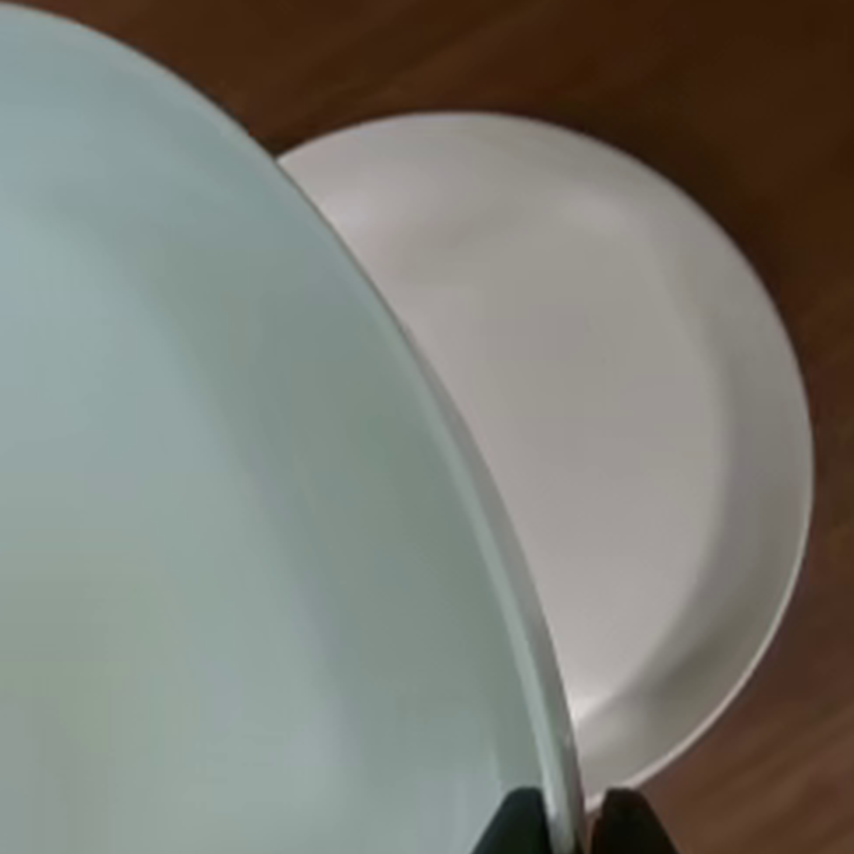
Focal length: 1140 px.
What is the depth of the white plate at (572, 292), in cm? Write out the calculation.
True size: about 16.2 cm
Opposite edges: (469, 116), (743, 680)
Size in pixels = sqrt((743 - 469)^2 + (680 - 116)^2) = 627 px
Depth = focal length * true size / size in pixels = 1140 * 16.2 / 627 = 29.5 cm
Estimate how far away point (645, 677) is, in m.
0.300
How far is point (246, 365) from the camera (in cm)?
13.0
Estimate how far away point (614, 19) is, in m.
0.320
